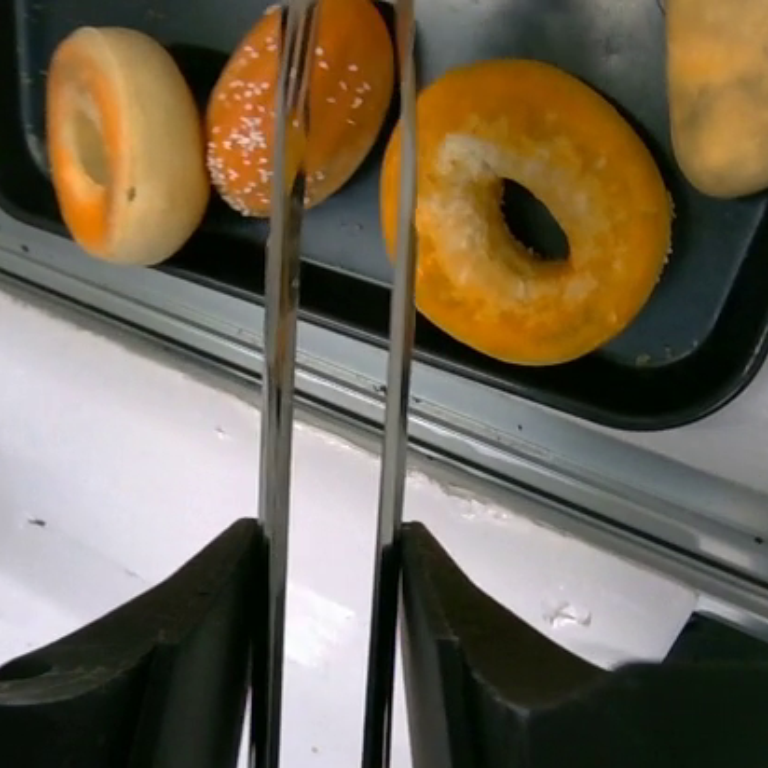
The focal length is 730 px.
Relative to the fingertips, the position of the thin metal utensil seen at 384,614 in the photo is lower.
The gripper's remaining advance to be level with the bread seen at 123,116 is 15.3 cm.
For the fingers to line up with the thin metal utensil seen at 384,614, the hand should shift 1.1 cm to the right.
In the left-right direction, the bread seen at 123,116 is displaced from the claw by 7.2 cm to the left.
